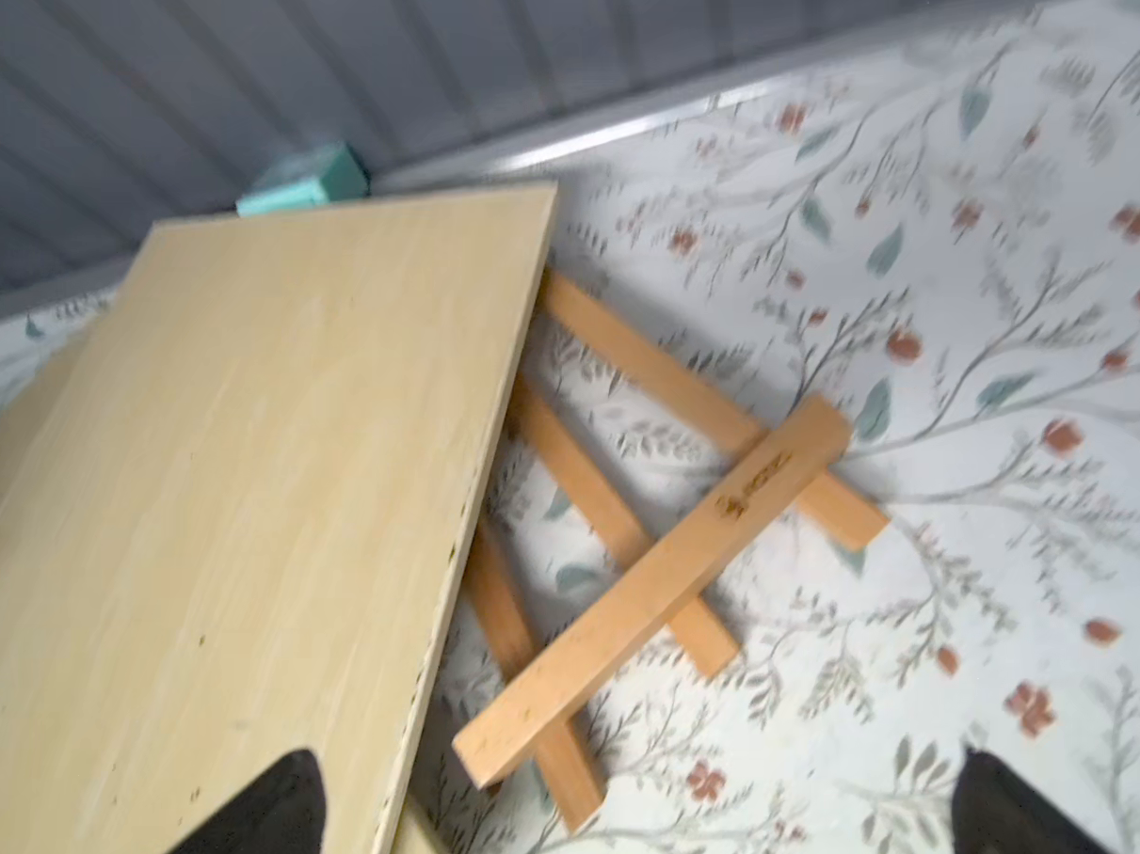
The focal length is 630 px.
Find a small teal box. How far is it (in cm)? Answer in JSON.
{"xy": [303, 180], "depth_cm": 39.4}
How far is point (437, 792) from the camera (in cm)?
28.2
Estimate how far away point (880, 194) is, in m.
0.33
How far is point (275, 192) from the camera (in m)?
0.39
